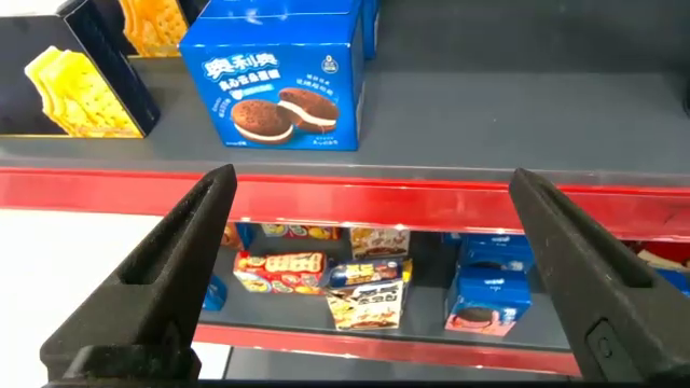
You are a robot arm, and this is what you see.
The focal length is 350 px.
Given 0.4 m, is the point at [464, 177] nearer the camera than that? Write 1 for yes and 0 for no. 1
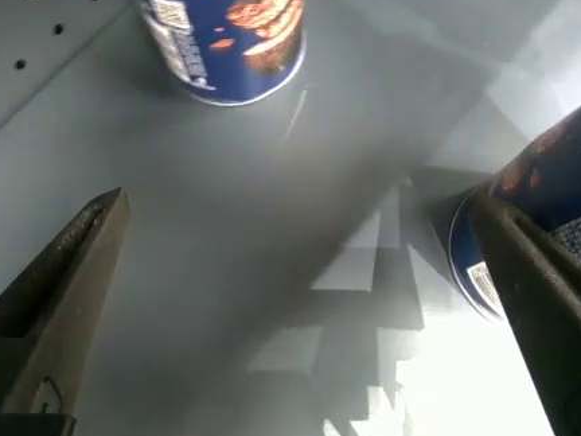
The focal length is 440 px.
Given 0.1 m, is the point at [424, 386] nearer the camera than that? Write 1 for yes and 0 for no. 0
